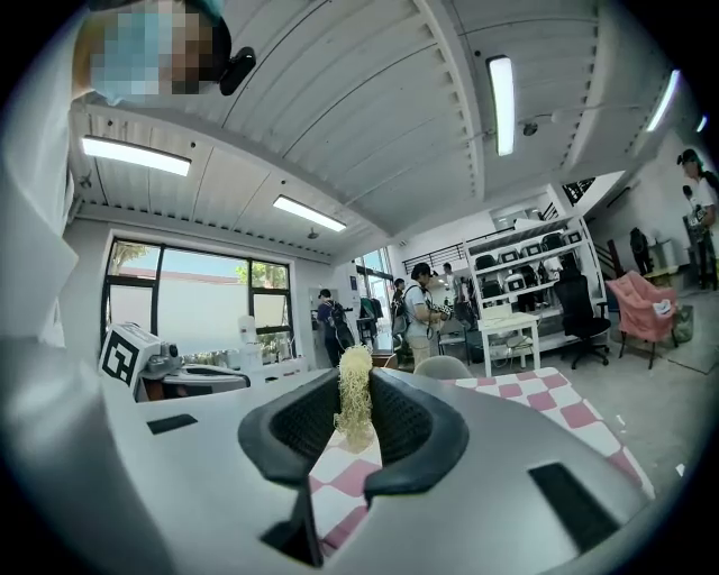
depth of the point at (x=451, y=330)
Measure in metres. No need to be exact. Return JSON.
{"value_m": 2.77}
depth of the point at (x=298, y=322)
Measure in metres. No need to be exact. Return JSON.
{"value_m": 3.59}
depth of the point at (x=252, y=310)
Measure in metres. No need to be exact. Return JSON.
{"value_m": 3.09}
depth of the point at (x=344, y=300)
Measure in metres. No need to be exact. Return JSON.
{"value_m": 4.86}
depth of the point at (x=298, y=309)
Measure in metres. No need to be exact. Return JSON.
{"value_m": 3.51}
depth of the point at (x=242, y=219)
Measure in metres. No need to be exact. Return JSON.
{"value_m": 2.45}
